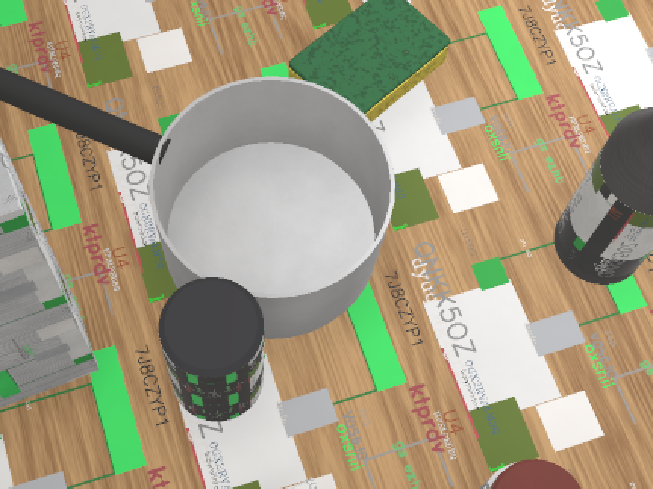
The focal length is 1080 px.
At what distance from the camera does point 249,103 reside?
801mm

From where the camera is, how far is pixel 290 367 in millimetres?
793

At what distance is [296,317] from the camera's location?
2.486ft

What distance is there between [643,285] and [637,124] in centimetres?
18.3

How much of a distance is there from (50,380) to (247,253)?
0.564ft

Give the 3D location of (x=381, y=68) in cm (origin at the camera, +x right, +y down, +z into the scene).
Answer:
(4.3, -14.0, 85.8)

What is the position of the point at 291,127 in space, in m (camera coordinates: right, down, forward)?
(-0.027, -0.090, 0.836)

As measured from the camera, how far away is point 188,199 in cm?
83.6

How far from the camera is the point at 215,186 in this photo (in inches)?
33.12

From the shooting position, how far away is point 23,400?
30.42 inches

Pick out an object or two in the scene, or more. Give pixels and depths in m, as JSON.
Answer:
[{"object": "pot", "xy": [243, 185], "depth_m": 0.843}, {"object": "can", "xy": [214, 347], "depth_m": 0.669}, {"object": "sponge", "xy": [374, 53], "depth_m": 0.863}]

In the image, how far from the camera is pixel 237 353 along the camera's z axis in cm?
66.8

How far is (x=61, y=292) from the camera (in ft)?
2.079

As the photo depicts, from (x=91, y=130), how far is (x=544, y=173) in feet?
1.175
